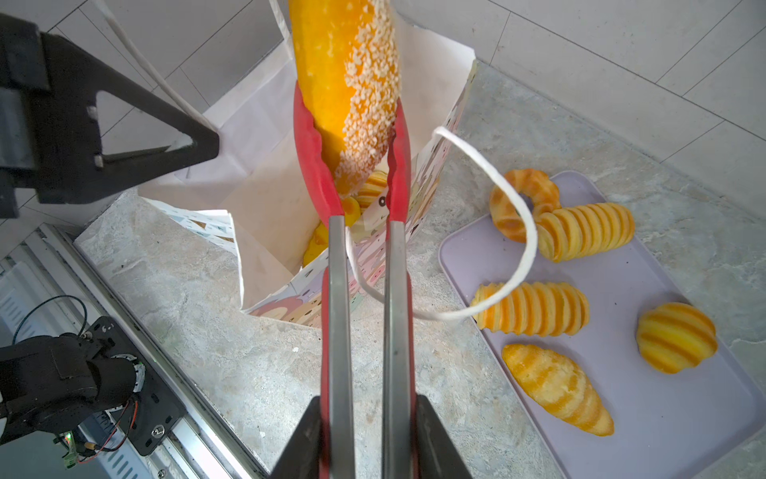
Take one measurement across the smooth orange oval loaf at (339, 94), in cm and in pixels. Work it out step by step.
Physical size ~ 4.2 cm
Opposite edges: (303, 99), (400, 87)
Apparent size = sqrt((400 - 303)**2 + (99 - 87)**2) = 98 px
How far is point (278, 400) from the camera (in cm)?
37.9
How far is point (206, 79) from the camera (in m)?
0.534
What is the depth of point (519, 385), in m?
0.360
